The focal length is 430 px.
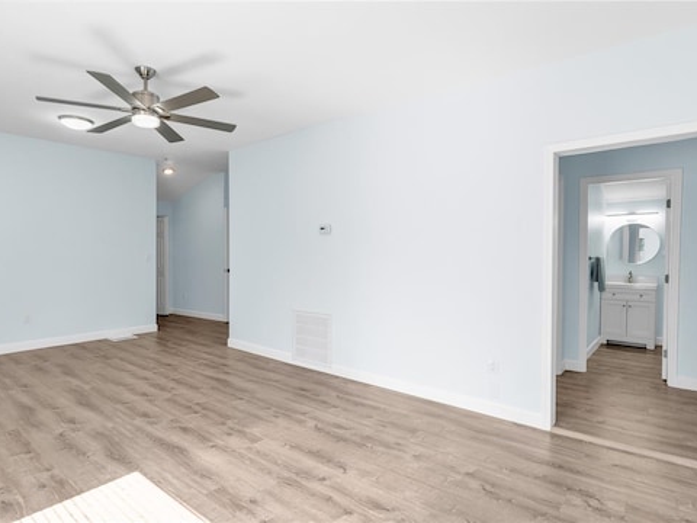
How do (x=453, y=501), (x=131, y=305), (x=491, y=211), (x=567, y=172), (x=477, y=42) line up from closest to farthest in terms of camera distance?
(x=453, y=501) < (x=477, y=42) < (x=491, y=211) < (x=567, y=172) < (x=131, y=305)

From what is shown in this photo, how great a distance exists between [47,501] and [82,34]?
280 cm

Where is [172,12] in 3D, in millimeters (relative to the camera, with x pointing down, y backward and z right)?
(-1482, -2489, -1053)

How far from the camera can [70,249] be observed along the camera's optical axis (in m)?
5.71

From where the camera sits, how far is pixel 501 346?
3.58 meters

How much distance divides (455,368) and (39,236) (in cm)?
539

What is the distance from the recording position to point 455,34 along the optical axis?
2.88 metres

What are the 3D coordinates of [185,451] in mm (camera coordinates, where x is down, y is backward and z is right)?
(1242, -2755, -1076)

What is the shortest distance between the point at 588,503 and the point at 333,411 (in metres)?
1.81

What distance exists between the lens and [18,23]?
2541 millimetres

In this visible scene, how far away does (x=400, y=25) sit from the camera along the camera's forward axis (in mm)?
2746

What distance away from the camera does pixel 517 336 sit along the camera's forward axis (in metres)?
3.51

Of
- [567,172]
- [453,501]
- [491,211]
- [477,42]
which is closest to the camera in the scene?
[453,501]

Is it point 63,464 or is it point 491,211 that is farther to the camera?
point 491,211

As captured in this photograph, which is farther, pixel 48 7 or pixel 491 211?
pixel 491 211

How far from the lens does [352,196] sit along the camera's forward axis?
450 cm

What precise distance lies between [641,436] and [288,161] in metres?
4.13

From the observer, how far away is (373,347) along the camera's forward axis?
4364 mm

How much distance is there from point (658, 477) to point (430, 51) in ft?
9.90

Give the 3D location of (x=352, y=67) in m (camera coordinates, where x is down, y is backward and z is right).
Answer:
(-1.49, -3.34, 0.02)

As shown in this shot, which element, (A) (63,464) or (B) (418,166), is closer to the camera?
(A) (63,464)

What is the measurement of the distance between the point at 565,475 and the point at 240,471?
191 cm

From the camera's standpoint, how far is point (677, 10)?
2698 mm
